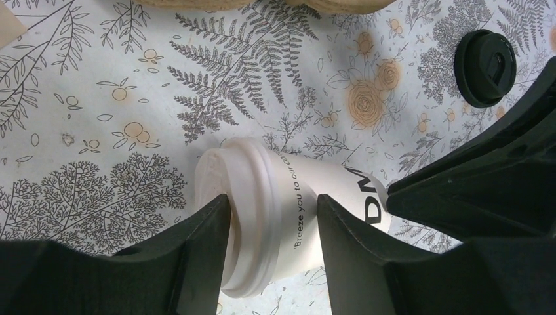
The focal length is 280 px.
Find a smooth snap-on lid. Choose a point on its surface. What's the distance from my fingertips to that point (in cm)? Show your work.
Where the fingertips would meet: at (275, 196), depth ≈ 14.9 cm
Smooth snap-on lid: at (485, 62), depth ≈ 30.5 cm
Ahead = object depth - fingertip depth = 30.5 - 14.9 = 15.6 cm
Right of the fingertips ≈ 22.8 cm
Down from the fingertips ≈ -12.6 cm
Distance = √(ahead² + right² + down²) = √(15.6² + 22.8² + (-12.6)²) = 30.4 cm
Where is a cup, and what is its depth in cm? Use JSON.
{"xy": [273, 182], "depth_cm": 14.0}
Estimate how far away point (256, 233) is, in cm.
13.3
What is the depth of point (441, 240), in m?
0.31
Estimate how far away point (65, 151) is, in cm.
17.1
